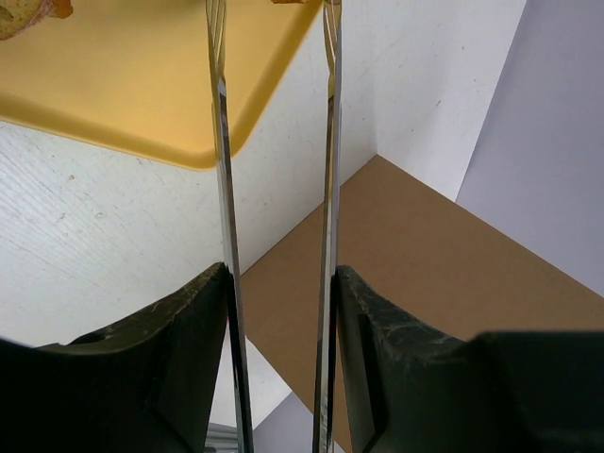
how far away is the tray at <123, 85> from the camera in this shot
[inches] Approx. 7.9 in
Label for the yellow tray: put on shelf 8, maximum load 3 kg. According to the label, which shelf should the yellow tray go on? The yellow tray should go on shelf 8.
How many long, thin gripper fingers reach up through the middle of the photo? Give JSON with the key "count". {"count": 2}
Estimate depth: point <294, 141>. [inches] Approx. 13.2 in
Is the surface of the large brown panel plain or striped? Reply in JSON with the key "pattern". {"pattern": "plain"}
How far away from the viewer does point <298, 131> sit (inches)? Approx. 13.0 in
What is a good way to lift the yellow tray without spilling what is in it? Hold opposite edges, keep level
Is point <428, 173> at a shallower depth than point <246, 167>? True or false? False
